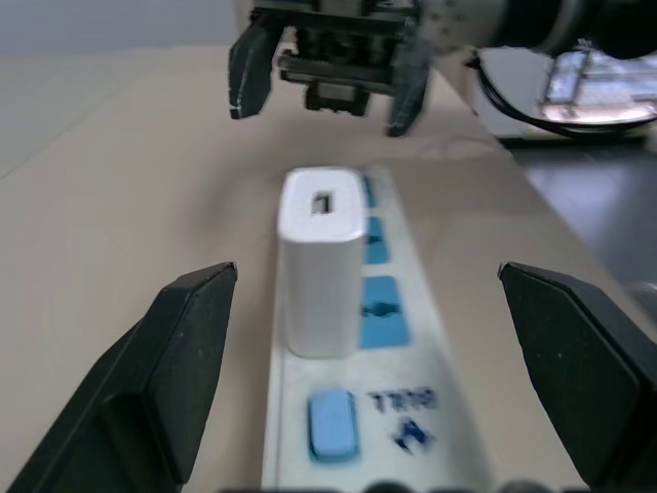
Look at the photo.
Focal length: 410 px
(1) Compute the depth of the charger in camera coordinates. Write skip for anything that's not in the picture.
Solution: 11.5 cm
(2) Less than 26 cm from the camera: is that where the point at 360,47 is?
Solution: Yes
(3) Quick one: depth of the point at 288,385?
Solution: 13.1 cm
